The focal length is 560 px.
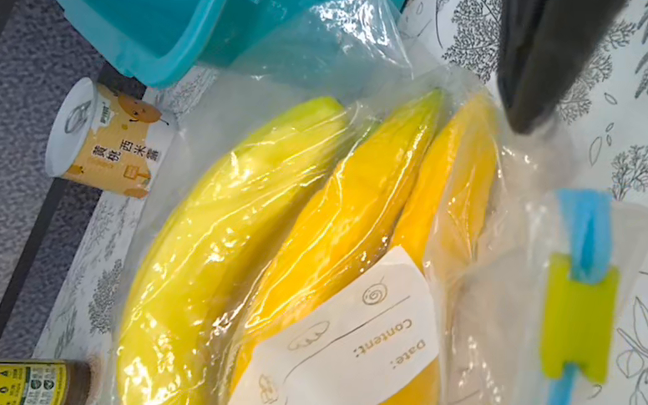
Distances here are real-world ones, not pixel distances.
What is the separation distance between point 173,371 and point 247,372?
50mm

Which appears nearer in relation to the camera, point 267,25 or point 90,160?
point 267,25

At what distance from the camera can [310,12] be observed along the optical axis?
0.281 metres

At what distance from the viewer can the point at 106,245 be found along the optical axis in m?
0.562

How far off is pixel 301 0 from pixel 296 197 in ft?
0.337

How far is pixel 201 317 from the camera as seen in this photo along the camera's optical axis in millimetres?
245

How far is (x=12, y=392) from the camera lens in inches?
18.90

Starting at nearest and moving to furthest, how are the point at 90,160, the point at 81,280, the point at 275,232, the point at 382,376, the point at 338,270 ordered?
the point at 382,376 → the point at 338,270 → the point at 275,232 → the point at 90,160 → the point at 81,280

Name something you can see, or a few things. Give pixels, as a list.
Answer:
- green slider (580, 318)

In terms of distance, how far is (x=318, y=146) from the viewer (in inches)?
8.89

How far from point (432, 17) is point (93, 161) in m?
0.290

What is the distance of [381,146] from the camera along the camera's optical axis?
0.700ft

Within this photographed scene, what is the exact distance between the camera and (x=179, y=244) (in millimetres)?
245

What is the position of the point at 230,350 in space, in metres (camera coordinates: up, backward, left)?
(-0.053, -0.239, 0.032)

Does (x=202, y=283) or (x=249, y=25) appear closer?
(x=202, y=283)

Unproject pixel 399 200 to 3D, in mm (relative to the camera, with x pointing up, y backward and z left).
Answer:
(1, -207, -28)

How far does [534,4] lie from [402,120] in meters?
0.150

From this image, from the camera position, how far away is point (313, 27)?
0.913 feet
